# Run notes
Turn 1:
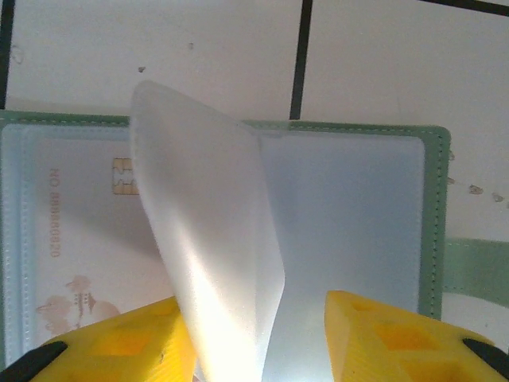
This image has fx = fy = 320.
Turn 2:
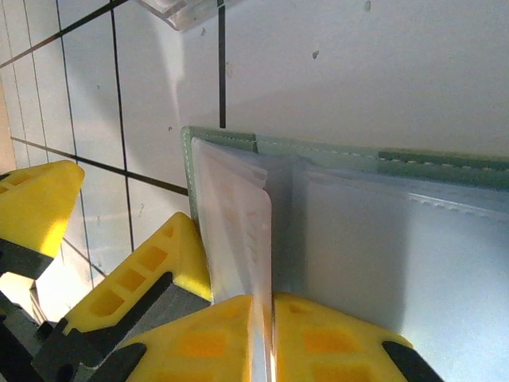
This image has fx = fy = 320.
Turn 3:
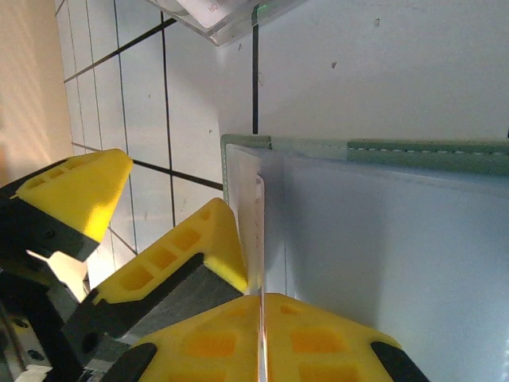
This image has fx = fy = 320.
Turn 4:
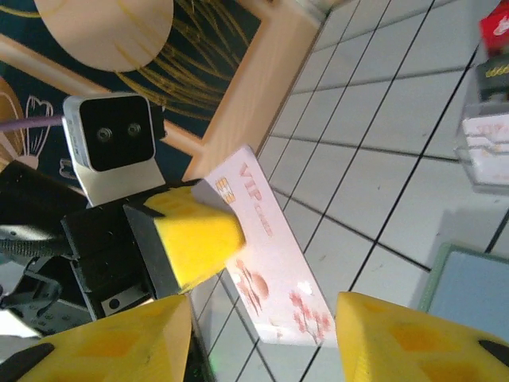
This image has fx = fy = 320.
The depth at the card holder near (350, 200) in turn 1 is 0.111 meters.
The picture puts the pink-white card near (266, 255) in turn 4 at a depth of 0.136 meters.
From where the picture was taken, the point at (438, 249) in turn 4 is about 0.264 meters away.
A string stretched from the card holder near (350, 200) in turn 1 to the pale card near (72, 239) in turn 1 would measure 0.092 meters.
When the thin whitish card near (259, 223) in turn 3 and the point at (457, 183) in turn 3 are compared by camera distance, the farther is the thin whitish card near (259, 223) in turn 3.
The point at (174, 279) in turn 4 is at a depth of 0.148 meters.
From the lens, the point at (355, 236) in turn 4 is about 0.354 meters away.
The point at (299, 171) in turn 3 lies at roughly 0.121 meters from the camera.
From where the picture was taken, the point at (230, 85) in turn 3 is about 0.161 meters away.
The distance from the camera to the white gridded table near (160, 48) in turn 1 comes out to 0.109 meters.
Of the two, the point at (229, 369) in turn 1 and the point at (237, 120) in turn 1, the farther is the point at (237, 120) in turn 1.
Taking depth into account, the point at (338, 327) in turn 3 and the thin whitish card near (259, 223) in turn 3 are 0.063 meters apart.
